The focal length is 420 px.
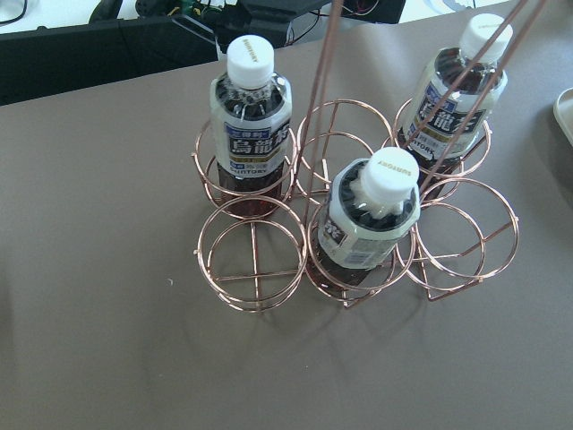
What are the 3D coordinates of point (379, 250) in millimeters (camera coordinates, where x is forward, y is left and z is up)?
(298, -66, -24)

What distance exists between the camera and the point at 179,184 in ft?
1.546

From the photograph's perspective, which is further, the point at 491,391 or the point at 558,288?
the point at 558,288

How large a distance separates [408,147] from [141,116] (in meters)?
0.315

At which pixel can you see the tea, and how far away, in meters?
(372, 219), 0.273 meters

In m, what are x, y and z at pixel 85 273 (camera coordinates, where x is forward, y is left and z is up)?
(0.433, 0.210, -0.058)

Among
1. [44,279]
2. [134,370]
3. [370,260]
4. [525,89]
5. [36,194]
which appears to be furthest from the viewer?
[525,89]

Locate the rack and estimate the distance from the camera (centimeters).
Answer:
[255,255], 44.5 centimeters

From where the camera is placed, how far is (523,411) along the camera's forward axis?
1.327 ft

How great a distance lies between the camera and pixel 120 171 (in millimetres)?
474

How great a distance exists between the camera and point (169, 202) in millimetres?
464

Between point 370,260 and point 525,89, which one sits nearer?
point 370,260

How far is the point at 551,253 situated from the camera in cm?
46.2

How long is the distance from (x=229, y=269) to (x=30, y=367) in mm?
211

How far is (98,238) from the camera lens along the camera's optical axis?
1.464 ft

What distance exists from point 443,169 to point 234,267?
0.754ft

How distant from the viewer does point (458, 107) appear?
1.028 ft

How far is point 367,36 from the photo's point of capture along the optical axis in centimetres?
55.1

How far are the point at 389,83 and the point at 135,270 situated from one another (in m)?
0.377
